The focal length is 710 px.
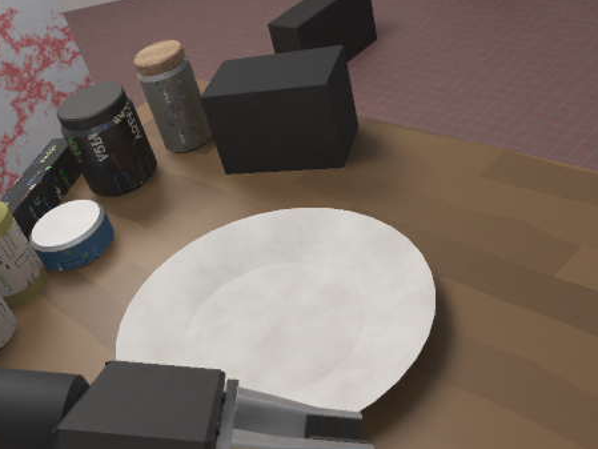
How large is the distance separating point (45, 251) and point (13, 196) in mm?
121

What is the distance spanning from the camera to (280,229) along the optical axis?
0.668 m

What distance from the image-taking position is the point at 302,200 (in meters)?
0.724

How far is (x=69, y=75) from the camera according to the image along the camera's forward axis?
1.239 meters

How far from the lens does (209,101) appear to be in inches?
29.05

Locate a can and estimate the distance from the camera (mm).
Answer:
[72, 235], 707 mm

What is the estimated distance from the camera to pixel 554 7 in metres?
2.751

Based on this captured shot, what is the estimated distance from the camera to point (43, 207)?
80.5 centimetres

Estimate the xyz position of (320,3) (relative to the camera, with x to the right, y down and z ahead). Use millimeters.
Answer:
(70, -793, 2671)

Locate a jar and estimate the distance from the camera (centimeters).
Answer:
(173, 96), 80.4 centimeters

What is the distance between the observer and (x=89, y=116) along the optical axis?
75.0 cm

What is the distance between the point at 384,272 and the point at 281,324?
0.095m

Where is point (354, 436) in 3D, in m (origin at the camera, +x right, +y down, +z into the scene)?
(0.022, 0.082, 0.275)

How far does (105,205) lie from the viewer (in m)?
0.804
